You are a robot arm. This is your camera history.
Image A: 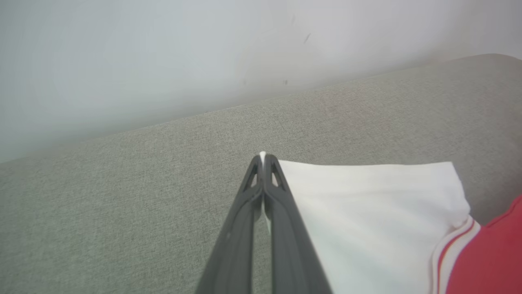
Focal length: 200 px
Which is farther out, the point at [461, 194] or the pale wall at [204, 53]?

pale wall at [204, 53]

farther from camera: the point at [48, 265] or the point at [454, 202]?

point at [454, 202]

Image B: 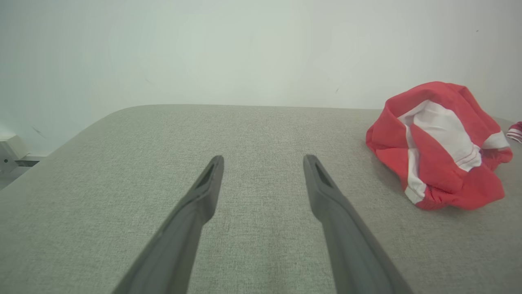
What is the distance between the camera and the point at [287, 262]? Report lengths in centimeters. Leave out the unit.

17.2

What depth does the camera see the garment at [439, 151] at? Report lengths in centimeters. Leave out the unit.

20.4

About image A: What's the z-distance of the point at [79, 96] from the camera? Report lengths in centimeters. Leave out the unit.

29.9

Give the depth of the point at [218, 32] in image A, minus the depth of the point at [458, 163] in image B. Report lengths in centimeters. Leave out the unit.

10.3

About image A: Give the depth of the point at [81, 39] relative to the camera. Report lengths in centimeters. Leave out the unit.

24.7

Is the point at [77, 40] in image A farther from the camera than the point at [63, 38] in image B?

no

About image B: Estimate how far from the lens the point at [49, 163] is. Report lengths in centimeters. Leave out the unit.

26.4

